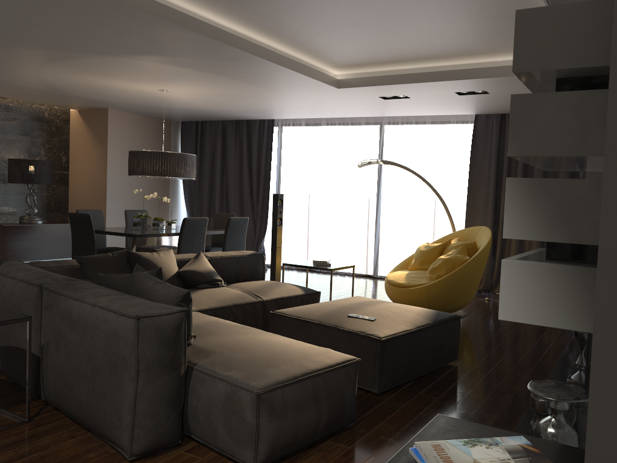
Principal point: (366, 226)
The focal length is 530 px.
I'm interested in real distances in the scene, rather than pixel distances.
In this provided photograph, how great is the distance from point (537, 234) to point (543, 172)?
20.9 feet

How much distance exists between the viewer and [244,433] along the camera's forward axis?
7.73 feet

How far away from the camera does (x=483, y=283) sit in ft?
24.5

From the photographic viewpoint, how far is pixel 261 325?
4.32m

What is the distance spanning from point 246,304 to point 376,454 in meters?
1.96

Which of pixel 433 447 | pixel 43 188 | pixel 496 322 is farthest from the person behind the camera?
pixel 43 188

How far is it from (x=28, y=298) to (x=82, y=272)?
831 millimetres

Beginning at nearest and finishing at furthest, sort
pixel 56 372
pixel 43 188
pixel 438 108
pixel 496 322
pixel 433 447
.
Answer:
pixel 433 447 < pixel 56 372 < pixel 496 322 < pixel 438 108 < pixel 43 188

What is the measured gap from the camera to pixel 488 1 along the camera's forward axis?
3.77 metres

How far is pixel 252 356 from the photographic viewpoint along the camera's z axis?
8.89 ft

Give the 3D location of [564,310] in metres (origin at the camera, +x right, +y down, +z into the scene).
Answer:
(0.41, 0.18, 1.11)

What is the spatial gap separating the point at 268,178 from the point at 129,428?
698cm

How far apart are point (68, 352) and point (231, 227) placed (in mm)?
3864

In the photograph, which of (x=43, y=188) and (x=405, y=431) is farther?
(x=43, y=188)

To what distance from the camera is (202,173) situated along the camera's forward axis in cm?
961

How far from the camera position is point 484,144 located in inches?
294

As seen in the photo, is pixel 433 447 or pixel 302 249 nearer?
pixel 433 447

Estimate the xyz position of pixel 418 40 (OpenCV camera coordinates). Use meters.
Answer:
(0.46, -1.66, 4.73)

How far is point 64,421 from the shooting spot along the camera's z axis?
2.81m

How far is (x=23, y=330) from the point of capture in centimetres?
310

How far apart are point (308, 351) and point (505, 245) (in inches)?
202

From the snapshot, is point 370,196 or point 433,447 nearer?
point 433,447

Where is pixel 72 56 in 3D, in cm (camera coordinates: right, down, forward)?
(-284, -164, 512)
